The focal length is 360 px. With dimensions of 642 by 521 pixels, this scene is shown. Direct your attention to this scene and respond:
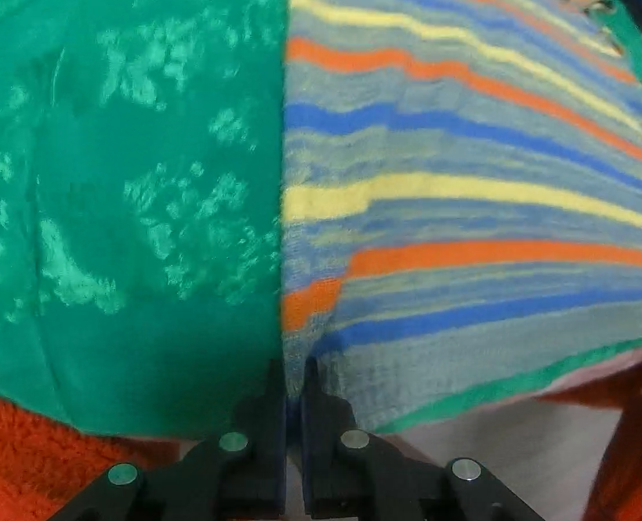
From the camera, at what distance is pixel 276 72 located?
11.8 cm

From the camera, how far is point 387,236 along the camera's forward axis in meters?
0.115

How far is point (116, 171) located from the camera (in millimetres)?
98

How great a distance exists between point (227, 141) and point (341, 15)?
0.076m

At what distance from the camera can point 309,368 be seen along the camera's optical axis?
100mm

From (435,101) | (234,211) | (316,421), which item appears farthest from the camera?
(435,101)

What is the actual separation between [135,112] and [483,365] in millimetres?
153

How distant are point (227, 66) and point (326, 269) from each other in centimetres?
8.1

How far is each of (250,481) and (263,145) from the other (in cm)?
9.6

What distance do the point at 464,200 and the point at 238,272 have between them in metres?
0.084

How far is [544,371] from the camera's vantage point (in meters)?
0.128

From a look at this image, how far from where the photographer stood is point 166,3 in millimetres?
114

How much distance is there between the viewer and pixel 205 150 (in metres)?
0.106

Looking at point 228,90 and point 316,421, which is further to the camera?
point 228,90

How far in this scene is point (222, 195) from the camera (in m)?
0.106

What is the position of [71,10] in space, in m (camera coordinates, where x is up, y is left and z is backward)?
(0.119, 0.110, -0.103)

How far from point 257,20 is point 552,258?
15.9cm

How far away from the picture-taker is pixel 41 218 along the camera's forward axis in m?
0.089

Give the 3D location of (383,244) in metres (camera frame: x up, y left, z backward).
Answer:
(0.005, -0.020, -0.115)

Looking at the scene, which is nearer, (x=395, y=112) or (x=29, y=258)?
(x=29, y=258)

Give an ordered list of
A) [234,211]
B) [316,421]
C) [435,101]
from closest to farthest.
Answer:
[316,421], [234,211], [435,101]

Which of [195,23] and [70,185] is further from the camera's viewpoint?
[195,23]

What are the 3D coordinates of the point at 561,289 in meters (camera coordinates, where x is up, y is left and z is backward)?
(-0.011, -0.109, -0.134)
